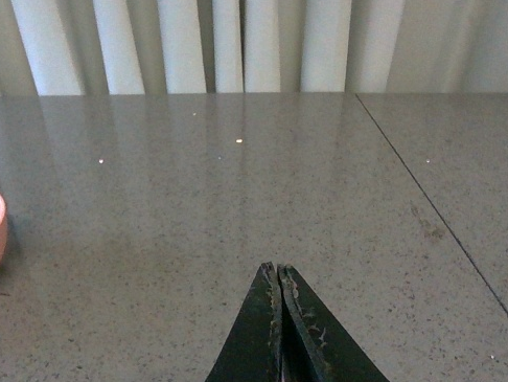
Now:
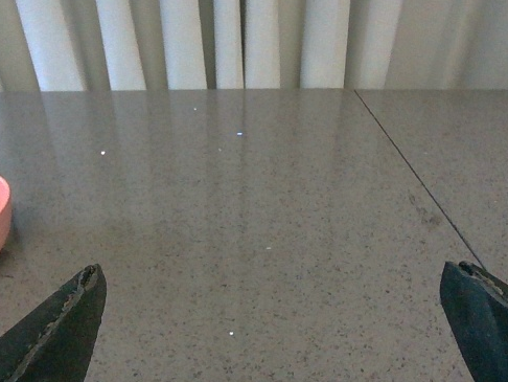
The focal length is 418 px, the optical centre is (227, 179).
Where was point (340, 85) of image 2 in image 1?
[341, 89]
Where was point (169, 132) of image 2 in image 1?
[168, 139]
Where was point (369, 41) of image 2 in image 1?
[370, 44]
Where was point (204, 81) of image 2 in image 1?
[203, 84]
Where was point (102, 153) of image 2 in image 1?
[101, 161]
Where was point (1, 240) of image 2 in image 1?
out of view
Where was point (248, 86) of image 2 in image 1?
[247, 90]
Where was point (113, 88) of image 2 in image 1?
[111, 92]
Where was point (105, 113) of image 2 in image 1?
[103, 119]
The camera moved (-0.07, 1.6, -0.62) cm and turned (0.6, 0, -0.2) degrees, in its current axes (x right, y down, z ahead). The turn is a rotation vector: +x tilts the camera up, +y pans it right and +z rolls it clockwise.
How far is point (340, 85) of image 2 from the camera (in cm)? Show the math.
Match in image 1: (341, 89)
Lens distortion: small
With the camera's turn undone = (341, 89) rotated by (-0.6, 0, 0.2) degrees = (341, 94)
Parallax in y = 94 - 85 = 9 px, too small to triangulate
Depth ≈ 72.5 cm
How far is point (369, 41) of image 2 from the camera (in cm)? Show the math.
Match in image 1: (370, 44)
Lens distortion: small
With the camera's turn undone = (370, 44) rotated by (-0.6, 0, 0.2) degrees = (370, 49)
Parallax in y = 49 - 41 = 8 px, too small to triangulate
Depth ≈ 68.6 cm
